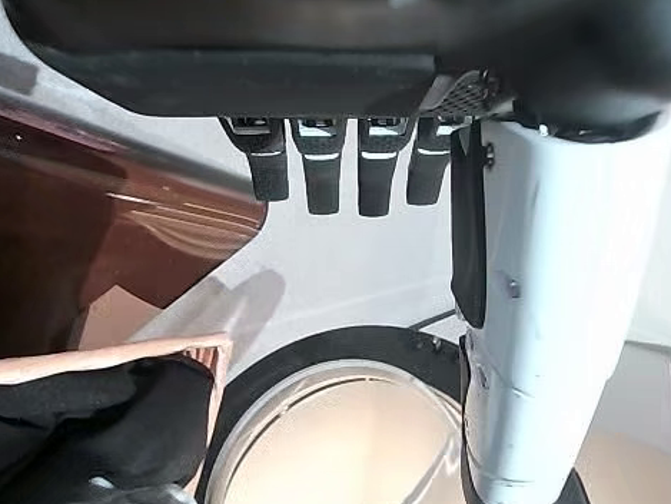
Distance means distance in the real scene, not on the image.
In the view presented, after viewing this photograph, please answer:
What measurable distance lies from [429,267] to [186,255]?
1.080m

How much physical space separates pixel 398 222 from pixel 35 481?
3.294 feet

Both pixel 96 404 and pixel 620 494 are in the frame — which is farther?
pixel 620 494

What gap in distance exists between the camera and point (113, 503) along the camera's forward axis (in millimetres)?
271

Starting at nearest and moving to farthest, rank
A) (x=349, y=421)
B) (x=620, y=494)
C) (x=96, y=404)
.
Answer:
(x=96, y=404) < (x=349, y=421) < (x=620, y=494)

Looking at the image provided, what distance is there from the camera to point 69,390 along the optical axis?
0.757ft

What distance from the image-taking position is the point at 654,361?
1.185 m

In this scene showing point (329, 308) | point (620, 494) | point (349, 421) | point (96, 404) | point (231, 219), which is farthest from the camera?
point (329, 308)

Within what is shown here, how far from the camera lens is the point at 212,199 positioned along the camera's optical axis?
33.3cm

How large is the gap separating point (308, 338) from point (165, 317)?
254 millimetres

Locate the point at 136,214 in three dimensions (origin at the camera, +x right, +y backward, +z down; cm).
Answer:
(-13.4, -31.2, -2.5)

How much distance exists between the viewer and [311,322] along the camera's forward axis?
1000 millimetres

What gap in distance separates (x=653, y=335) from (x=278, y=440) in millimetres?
1203

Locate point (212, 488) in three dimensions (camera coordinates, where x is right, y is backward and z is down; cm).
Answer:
(-10.9, -41.3, 21.0)

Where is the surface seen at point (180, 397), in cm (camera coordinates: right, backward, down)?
(-9.2, -27.8, 8.7)

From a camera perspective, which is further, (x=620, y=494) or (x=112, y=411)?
(x=620, y=494)

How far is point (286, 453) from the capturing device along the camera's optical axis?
53.6 centimetres

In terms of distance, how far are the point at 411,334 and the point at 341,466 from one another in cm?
17.5

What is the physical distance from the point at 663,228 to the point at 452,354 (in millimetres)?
975

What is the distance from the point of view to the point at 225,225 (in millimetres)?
356

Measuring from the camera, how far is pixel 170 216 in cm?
32.8

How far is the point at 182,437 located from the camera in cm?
27.6
